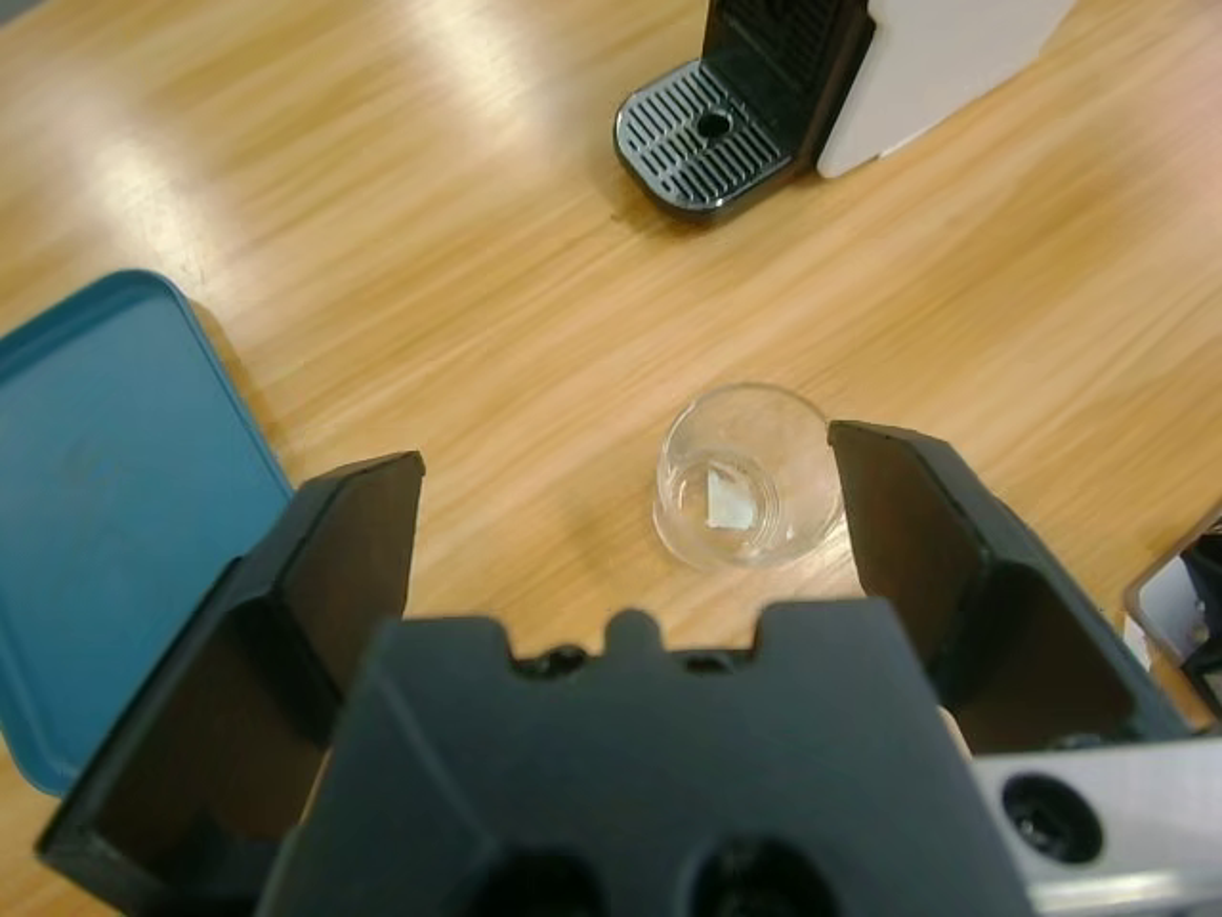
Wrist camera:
**Is the perforated metal drip grate at (690, 138)'s width bigger than 20 centimetres? Yes or no?**
No.

**how far away is the perforated metal drip grate at (690, 138) from the camera in this shot
Use cm.**
About 30.8 centimetres from the camera.

